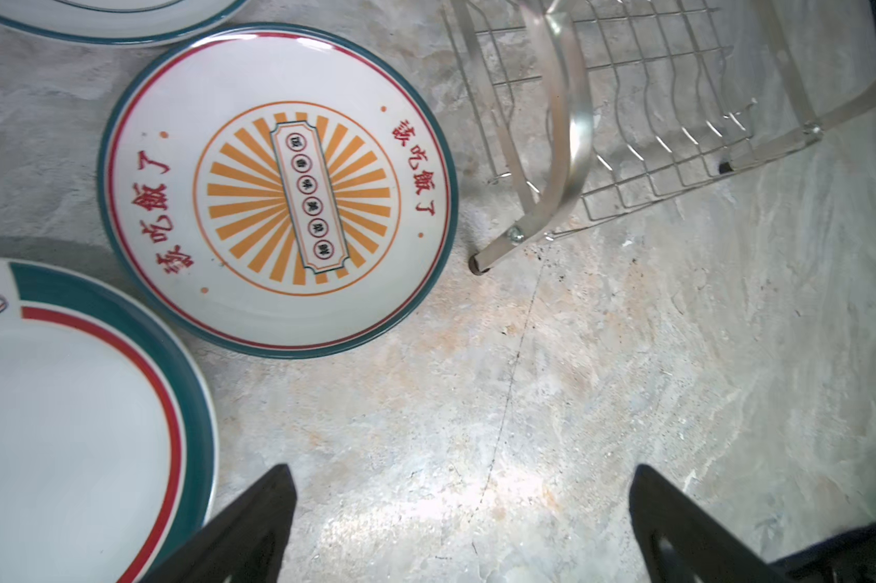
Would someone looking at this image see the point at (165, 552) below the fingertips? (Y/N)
Y.
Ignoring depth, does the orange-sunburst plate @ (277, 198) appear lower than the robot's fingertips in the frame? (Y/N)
N.
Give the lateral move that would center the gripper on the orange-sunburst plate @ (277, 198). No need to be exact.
I'd say 117 mm to the left.
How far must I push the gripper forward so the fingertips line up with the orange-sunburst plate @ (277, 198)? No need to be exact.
Around 166 mm forward.
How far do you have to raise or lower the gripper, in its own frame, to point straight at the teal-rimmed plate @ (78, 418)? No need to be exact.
You'd move 57 mm down.
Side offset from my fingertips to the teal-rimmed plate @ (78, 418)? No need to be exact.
203 mm to the left, roughly.
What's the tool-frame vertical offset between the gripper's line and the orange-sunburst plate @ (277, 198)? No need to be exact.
Move 31 mm up.
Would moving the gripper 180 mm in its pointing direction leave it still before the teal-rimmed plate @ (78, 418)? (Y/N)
N
